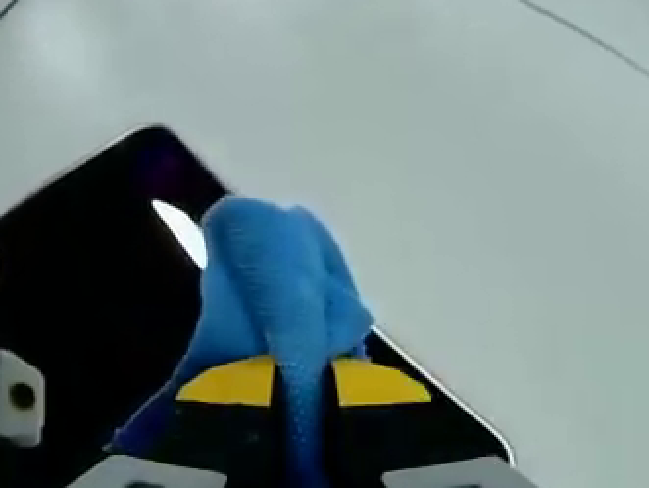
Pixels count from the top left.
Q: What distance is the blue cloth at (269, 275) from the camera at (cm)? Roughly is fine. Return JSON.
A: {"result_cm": 12}
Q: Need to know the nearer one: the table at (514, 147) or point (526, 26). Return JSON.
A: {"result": "table at (514, 147)"}
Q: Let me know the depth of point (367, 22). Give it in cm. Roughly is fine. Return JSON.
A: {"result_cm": 26}
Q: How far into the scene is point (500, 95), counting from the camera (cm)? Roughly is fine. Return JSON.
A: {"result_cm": 22}
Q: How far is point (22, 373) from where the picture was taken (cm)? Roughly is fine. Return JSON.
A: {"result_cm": 13}
